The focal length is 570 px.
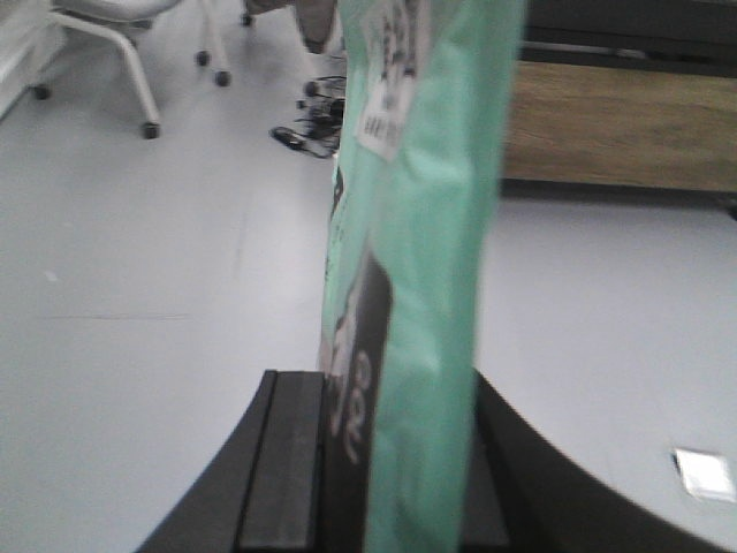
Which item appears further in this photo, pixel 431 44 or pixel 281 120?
pixel 281 120

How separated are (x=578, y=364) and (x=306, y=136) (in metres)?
1.22

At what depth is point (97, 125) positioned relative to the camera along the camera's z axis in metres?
2.04

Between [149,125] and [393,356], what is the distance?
2.11m

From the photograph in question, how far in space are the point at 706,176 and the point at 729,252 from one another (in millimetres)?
266

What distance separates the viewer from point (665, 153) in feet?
5.68

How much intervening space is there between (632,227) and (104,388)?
5.420ft

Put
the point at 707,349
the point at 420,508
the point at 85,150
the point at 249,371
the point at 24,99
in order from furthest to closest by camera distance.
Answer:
the point at 24,99
the point at 85,150
the point at 707,349
the point at 249,371
the point at 420,508

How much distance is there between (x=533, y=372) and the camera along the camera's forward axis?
146.1 centimetres

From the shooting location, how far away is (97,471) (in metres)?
1.19

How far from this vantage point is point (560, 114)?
5.392 ft

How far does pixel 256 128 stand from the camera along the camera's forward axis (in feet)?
6.96

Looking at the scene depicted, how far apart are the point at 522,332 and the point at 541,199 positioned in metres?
0.61

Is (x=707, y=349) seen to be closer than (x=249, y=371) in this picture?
No

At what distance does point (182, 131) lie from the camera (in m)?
2.06

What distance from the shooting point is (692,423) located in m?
1.39

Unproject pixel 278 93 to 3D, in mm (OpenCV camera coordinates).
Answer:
(-352, -673, 2309)

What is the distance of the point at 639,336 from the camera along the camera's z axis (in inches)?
61.93

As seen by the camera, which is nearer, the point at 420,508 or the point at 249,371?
the point at 420,508

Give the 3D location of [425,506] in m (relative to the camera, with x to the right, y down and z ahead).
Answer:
(0.008, 0.033, 0.076)

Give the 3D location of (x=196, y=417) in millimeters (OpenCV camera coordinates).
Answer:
(-382, 358, 1298)

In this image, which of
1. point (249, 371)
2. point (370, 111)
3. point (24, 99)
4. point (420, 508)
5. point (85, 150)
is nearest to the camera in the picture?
point (420, 508)

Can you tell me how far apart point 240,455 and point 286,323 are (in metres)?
1.44
